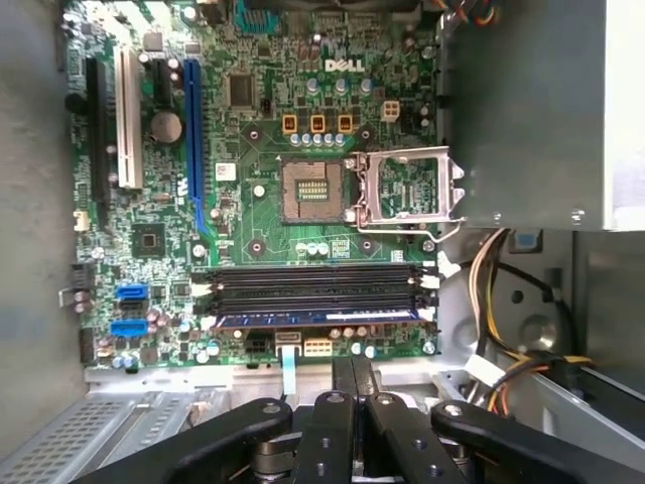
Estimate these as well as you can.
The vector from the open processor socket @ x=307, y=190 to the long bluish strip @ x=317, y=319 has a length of 3.4 in.
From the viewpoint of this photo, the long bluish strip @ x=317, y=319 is 9.9 in away.
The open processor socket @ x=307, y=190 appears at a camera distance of 10.6 in.
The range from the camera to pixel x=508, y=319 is 11.6 in.
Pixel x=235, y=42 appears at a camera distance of 10.2 in.
